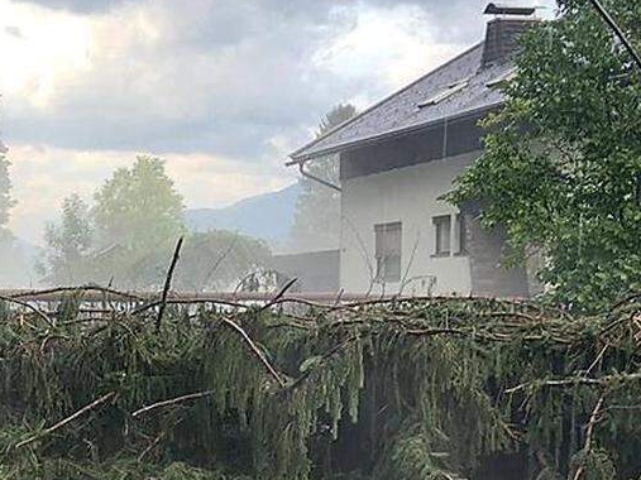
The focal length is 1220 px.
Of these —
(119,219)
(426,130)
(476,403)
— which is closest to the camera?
(476,403)

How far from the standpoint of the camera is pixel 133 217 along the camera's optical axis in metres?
75.2

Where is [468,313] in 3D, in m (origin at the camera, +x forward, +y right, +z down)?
(9.75, 1.15, 0.58)

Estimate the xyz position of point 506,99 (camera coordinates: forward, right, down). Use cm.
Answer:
(1626, 240, -184)

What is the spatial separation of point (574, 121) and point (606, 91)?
505mm

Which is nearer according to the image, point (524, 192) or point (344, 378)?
point (344, 378)

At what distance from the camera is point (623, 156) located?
1362 cm

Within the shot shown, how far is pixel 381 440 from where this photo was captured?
9.21 metres

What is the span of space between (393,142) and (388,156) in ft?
1.15

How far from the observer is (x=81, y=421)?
9.87 metres

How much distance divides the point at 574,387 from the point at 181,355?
3057 millimetres

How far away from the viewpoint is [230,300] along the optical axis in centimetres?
1044

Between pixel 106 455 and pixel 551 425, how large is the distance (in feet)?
11.7

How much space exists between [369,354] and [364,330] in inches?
7.1

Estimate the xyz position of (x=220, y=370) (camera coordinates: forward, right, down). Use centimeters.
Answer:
(934, -77, 101)

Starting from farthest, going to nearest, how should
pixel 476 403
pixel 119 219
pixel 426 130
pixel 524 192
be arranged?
pixel 119 219 > pixel 426 130 > pixel 524 192 > pixel 476 403

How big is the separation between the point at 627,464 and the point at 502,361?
1.09m

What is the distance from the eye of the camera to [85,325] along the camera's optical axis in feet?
33.7

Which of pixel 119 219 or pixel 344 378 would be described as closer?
pixel 344 378

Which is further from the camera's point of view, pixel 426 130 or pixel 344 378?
pixel 426 130

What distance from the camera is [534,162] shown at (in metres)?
14.2

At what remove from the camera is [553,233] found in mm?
13922

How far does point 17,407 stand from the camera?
10143 mm
